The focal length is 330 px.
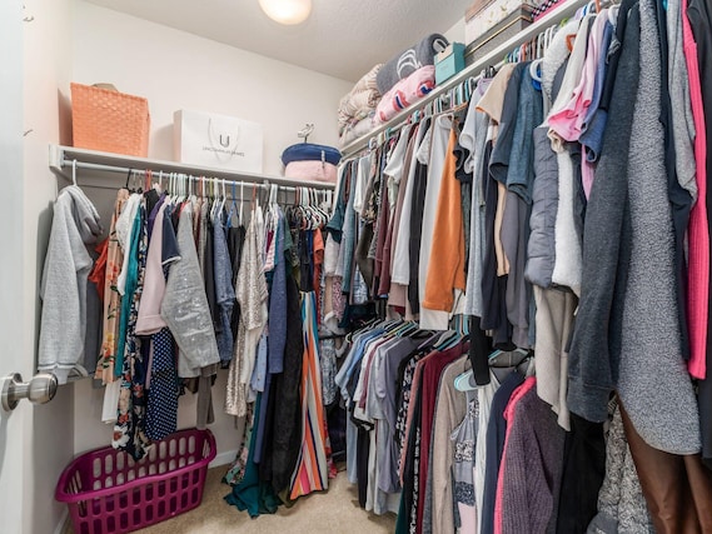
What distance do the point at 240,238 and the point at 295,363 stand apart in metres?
0.71

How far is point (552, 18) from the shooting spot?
0.93 meters

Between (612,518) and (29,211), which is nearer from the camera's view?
(612,518)

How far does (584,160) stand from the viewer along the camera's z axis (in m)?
0.67

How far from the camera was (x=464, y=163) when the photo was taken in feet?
3.29

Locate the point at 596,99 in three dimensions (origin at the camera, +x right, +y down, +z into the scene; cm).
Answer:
(49, -34, 65)

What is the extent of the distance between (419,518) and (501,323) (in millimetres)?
857

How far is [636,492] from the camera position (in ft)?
2.22

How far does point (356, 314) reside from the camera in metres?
1.80

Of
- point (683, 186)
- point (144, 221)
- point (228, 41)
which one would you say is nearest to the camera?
point (683, 186)

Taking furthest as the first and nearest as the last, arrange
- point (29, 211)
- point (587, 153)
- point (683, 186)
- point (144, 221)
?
point (144, 221) > point (29, 211) > point (587, 153) > point (683, 186)

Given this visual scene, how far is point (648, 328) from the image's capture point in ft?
1.81

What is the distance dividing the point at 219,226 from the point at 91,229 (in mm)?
516

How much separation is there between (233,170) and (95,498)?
163cm

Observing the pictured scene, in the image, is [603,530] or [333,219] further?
[333,219]

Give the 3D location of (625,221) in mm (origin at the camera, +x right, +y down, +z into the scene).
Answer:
(500, -84, 593)

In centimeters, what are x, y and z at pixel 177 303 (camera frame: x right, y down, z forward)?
(-76, 16, 144)

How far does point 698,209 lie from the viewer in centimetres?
53

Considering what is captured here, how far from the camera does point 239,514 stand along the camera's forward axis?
1.66m

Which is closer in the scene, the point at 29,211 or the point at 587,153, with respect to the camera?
the point at 587,153

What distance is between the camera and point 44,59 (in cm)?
130

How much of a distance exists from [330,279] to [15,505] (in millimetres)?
1364

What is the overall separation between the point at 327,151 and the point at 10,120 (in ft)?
5.47
